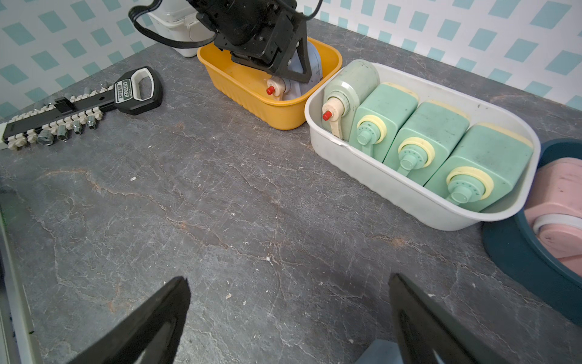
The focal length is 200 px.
### in this photo, which way does the white storage box seen at (x=425, y=205) have to slide to end up at the black handle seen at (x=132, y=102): right or left?
a) right
b) left
b

### Looking from the white storage box seen at (x=425, y=205) in the image, is the black handle up or down?
a) up
b) down
a

### Relative to where the black handle is, is the white storage box seen at (x=425, y=205) farther from the lens or closer to it?
a) farther
b) closer
b

